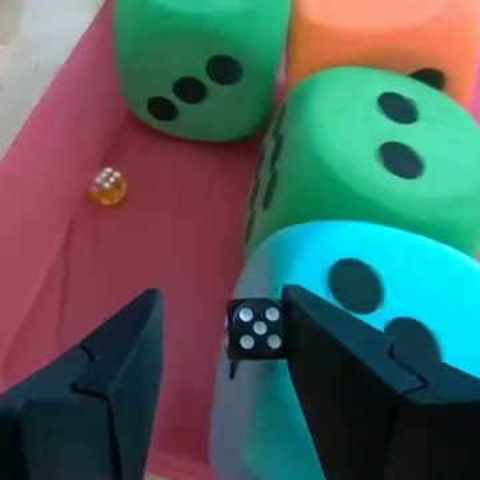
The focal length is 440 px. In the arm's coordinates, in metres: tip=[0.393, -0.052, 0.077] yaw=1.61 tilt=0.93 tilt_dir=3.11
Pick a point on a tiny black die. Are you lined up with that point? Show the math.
Tiny black die: pixel (258, 328)
Going straight down, the gripper lands at: (231, 312)
Error right in the image ~ 0.006 m
Error up in the image ~ -0.005 m
Image right, in the arm's axes = (cos(yaw), sin(yaw)) = (cos(1.61), sin(1.61)) = (-0.039, 0.999)
Image up, in the arm's axes = (-sin(yaw), cos(yaw)) = (-0.999, -0.039)
Move = error right * image right + error up * image up = 0.006 * (-0.039, 0.999) + (-0.005) * (-0.999, -0.039) = (0.005, 0.006) m
New position = tip + move = (0.393, -0.052) + (0.005, 0.006) = (0.398, -0.046) m
Distance to move = sqrt(0.005**2 + 0.006**2) = 0.008 m
Lined up (within 0.02 m)? 0.008 < 0.02, so yes
